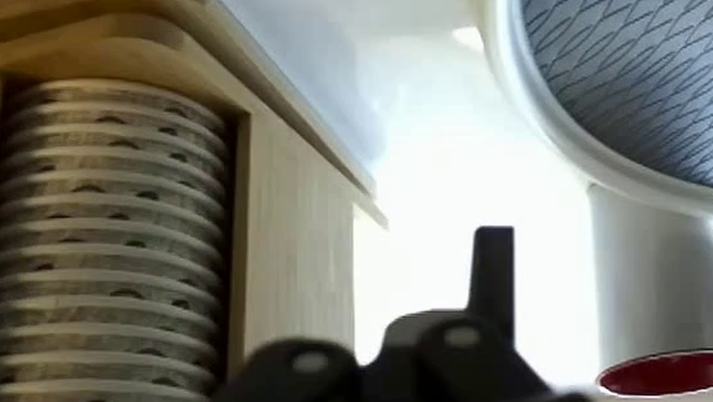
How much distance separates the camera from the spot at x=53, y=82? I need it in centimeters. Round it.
I'd say 36cm.

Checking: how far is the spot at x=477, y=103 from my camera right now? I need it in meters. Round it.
It's roughly 0.43m from the lens.

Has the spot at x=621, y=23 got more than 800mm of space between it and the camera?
no

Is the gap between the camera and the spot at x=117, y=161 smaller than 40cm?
yes

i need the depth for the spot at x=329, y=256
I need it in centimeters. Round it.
42cm, roughly.

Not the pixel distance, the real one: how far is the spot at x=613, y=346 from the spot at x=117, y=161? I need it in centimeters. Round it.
Best guess: 27cm.

